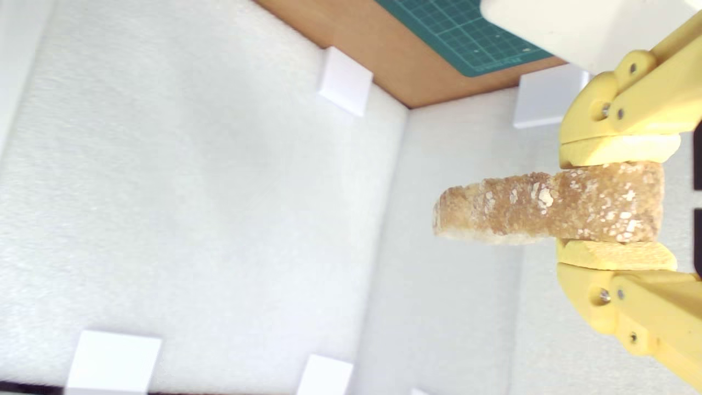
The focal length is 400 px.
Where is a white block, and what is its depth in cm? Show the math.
Pixel: (347, 77)
Endpoints: (332, 101), (357, 62)
Span in the image = sqrt((357 - 332)^2 + (101 - 62)^2) = 46 px
Actual span ≈ 6.7 cm
Distance = focal length * actual span / span in the image = 400 * 6.7 / 46 = 58.3 cm
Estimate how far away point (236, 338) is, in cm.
47.3
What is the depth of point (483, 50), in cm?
45.2
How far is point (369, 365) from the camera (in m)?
0.565
